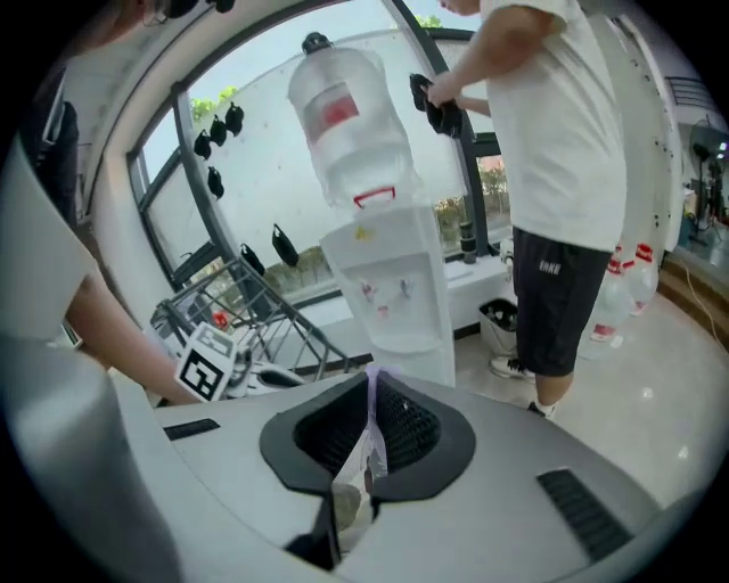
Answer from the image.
- Could you estimate how far the thin purple strip near (371, 387) is from the camera? Report lengths in m. Just the number.
= 0.102
- is the spot at (370, 205) closer than 0.24 meters to the camera
= Nope.
- I wonder if the spot at (393, 256) is further away from the camera than the spot at (318, 285).
= Nope.
- What's the z-distance of the spot at (317, 200) from the camera? Report lengths in m. Just the number.
= 0.939
- I need to know which of the spot at (422, 303) and the spot at (360, 318) is farther from the camera.
= spot at (360, 318)
- distance camera the spot at (367, 308)
Report lengths in m. Just the number.
= 0.536
- The thin purple strip near (371, 387) to the spot at (317, 200), how far? Report lengths in m. Just the number.
= 1.083
